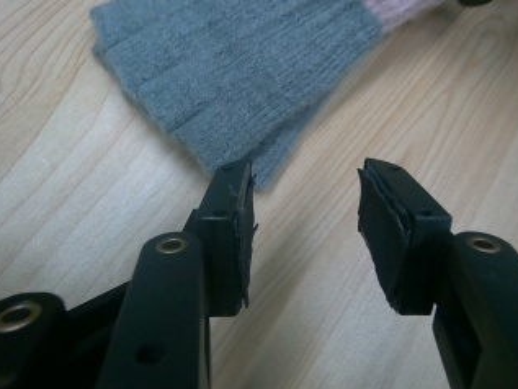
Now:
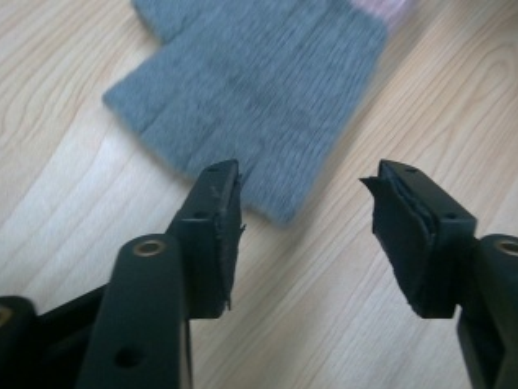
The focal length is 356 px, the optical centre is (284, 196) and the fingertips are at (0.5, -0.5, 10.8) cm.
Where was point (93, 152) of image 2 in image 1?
[95, 112]
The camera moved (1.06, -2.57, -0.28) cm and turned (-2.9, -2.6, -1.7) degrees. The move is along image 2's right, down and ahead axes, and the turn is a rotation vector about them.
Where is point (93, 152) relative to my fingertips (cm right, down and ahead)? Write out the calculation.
Match in image 1: (95, 112)
Lens distortion: small
With the camera's turn undone = (95, 112) rotated by (2.9, 2.6, 1.7) degrees = (116, 90)
Parallax in y = 90 − 152 = -62 px
Pixels from centre = 90 − 196 = -106 px
Depth = (focal length × move down − pixels from centre × move ahead) ÷ parallax = (356 × (-2.57) − (-106) × (-0.28)) ÷ (-62) = (-914.92 − 29.68) ÷ (-62) = -944.6 ÷ (-62) = 15.2 cm
Right of the camera = (x − centre x) × depth ÷ focal length = (93 − 284) × 15.2 ÷ 356 = -8.2 cm
Down from the camera = (y − centre y) × depth ÷ focal length = (152 − 196) × 15.2 ÷ 356 = -1.9 cm
Offset = (right, down, depth) − fingertips = (-8.2, -1.9, 15.2) − (0.5, -0.5, 10.8) = (-8.7, -1.4, 4.4) cm
Between the fingers? no
